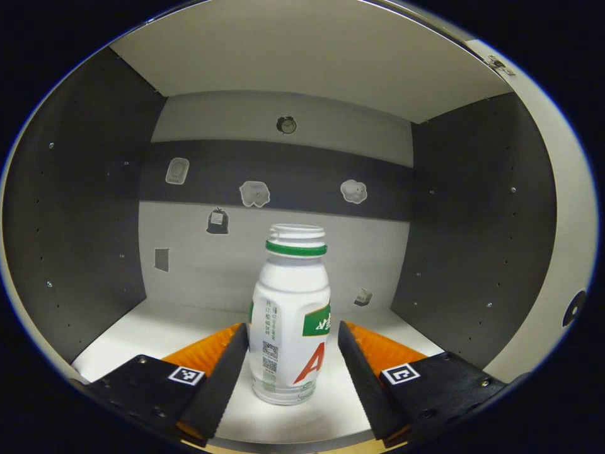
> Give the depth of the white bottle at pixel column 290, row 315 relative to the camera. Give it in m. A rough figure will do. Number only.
0.11
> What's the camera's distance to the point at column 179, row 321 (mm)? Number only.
249
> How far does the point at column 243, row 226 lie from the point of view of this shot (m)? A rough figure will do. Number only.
0.30
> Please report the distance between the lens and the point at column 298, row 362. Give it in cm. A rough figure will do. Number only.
11
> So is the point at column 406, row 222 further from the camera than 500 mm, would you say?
no
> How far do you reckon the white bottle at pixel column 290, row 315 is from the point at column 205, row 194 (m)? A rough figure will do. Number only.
0.25
